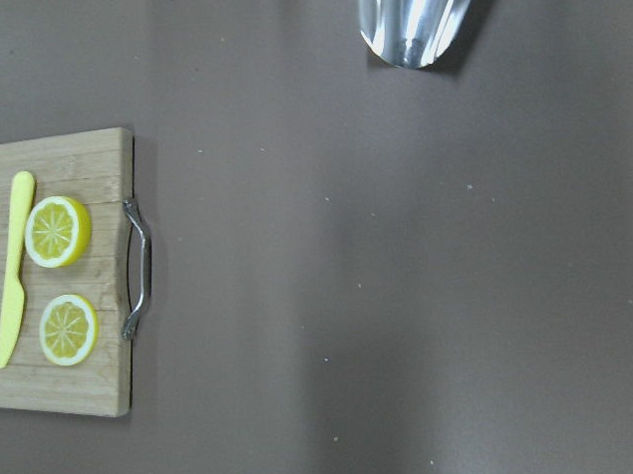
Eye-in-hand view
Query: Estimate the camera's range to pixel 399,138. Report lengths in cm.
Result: 34.0 cm from the camera.
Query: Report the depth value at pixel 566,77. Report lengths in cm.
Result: Close to 31.1 cm.
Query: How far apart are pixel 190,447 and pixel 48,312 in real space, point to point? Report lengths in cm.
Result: Somewhere around 16.6 cm.
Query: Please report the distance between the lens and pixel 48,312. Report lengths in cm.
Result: Its depth is about 39.1 cm.
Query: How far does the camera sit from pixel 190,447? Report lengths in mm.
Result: 365 mm from the camera.
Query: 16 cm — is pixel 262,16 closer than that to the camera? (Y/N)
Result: N
